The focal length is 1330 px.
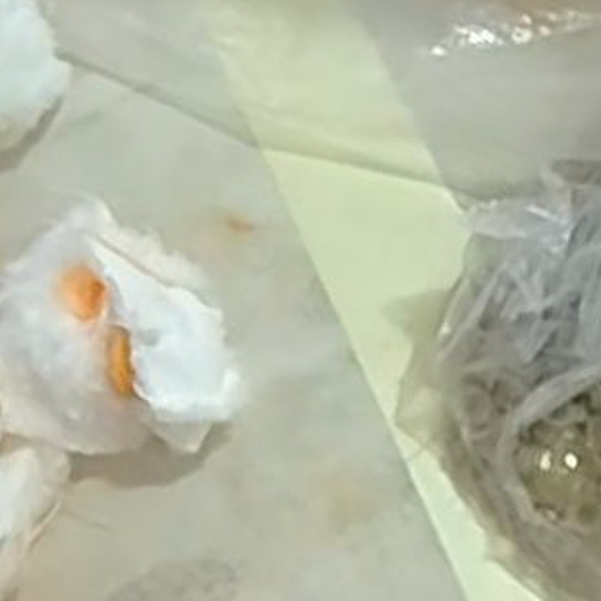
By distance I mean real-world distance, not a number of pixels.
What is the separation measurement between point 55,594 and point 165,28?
0.159 meters

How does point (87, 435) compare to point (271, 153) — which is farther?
point (271, 153)

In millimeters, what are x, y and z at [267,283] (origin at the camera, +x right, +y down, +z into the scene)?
(-9, -5, 351)

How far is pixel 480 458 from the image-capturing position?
0.324m

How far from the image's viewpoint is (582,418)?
332 mm

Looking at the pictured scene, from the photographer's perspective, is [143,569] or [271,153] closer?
[143,569]

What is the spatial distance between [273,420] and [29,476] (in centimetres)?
6.2

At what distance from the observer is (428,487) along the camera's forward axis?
0.330m

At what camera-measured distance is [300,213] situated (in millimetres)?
359

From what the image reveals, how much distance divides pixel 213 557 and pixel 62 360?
0.061 m

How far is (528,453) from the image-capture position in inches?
13.05

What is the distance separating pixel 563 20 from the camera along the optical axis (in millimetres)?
375

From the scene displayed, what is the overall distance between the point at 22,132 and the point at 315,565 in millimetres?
138

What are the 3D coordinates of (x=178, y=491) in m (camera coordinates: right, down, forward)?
(-0.030, 0.046, 0.326)

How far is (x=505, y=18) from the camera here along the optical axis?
1.233 ft

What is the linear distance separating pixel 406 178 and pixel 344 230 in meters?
0.023

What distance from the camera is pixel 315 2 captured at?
1.247ft

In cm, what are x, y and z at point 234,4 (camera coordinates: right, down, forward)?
(-1.9, -8.6, 38.0)

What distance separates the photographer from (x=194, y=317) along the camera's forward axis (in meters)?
0.322

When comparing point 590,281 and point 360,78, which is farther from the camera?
point 360,78

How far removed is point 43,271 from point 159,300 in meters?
0.028
